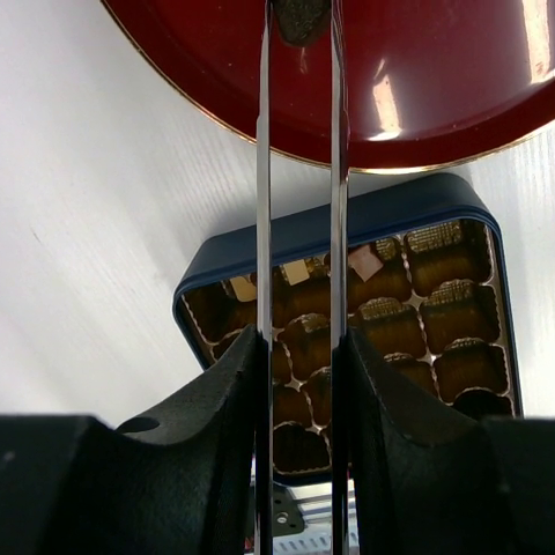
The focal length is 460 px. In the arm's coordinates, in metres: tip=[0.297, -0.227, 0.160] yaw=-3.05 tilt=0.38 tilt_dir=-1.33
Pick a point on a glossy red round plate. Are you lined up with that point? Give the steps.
Glossy red round plate: at (438, 81)
Spot straight below the gripper: (318, 195)
Gap right in the picture ≈ 0.062 m
Gap up in the picture ≈ 0.067 m
Picture right, in the arm's axes = (cos(yaw), sin(yaw)) = (cos(-3.05), sin(-3.05)) = (-0.996, -0.091)
Picture up, in the arm's axes = (-sin(yaw), cos(yaw)) = (0.091, -0.996)
Move = gap right * picture right + gap up * picture up = 0.062 * (-0.996, -0.091) + 0.067 * (0.091, -0.996) = (-0.056, -0.072) m
New position = tip + move = (0.297, -0.227) + (-0.056, -0.072) = (0.241, -0.299) m
Distance to move = sqrt((-0.056)^2 + (-0.072)^2) = 0.091 m
Lined up (within 0.02 m)? 0.091 >= 0.02, so no
